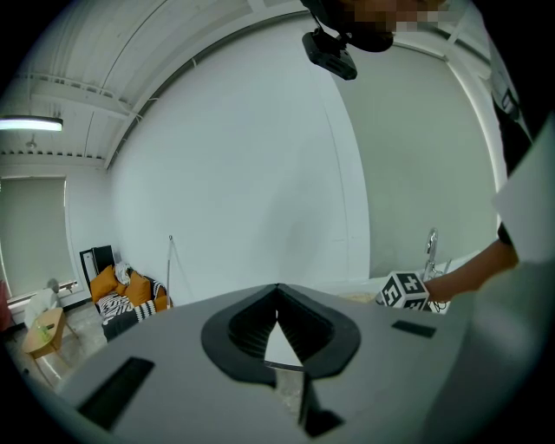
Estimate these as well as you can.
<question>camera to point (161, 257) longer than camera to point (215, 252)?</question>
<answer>Yes.</answer>
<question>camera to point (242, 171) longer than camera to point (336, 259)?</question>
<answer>Yes.</answer>
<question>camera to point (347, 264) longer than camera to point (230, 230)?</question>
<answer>No.</answer>
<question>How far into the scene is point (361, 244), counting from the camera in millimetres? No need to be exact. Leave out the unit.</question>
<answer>472</answer>
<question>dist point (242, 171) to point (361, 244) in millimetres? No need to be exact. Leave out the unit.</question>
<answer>620</answer>
